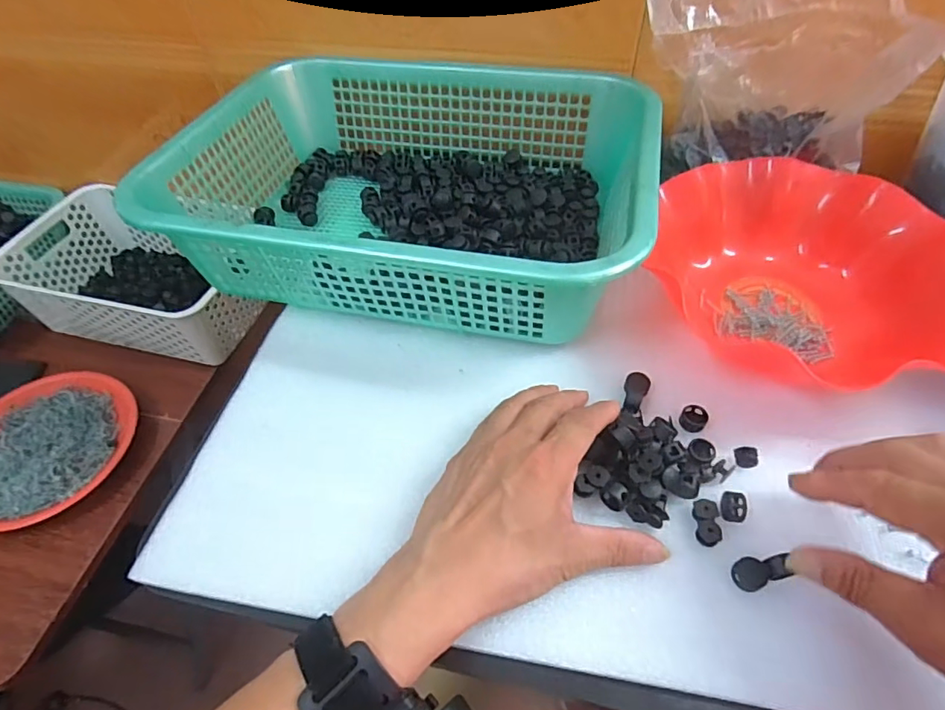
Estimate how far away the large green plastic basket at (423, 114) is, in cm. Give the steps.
Opposite edges: (113, 193), (657, 230)
Real size ~ 47.3 cm
Apparent size = sqrt((657 - 113)**2 + (230 - 193)**2) = 545 px
Focal length ~ 530 px
Distance from the camera = focal length * real size / apparent size = 530 * 47.3 / 545 = 46.0 cm
